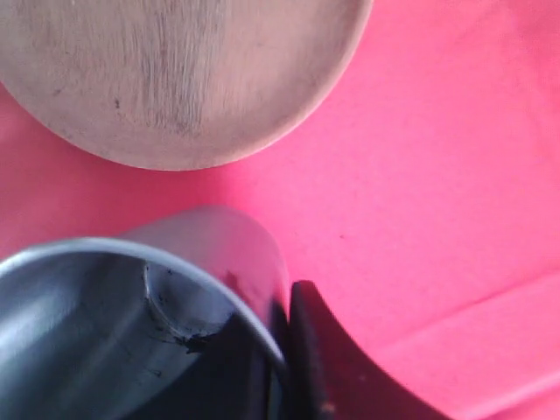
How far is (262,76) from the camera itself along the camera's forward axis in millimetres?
168

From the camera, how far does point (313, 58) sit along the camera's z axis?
0.539 feet

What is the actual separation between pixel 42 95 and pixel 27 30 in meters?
0.025

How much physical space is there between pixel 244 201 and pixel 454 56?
10.2 centimetres

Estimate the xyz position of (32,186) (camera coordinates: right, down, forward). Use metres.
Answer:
(-0.102, -0.003, 0.181)

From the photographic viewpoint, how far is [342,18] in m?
0.160

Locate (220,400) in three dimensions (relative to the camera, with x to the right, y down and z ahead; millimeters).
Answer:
(-9, 31, 65)

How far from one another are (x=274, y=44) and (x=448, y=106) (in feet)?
0.243

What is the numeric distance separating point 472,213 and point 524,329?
59 millimetres

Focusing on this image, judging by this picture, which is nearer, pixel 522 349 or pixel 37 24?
pixel 37 24

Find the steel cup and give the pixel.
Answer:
(131, 324)

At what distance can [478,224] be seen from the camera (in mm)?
184

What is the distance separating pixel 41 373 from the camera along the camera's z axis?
0.377 ft

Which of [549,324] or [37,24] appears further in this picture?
[549,324]

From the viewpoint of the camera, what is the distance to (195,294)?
165 mm

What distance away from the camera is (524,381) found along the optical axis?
0.196 metres

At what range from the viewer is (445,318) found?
0.191m
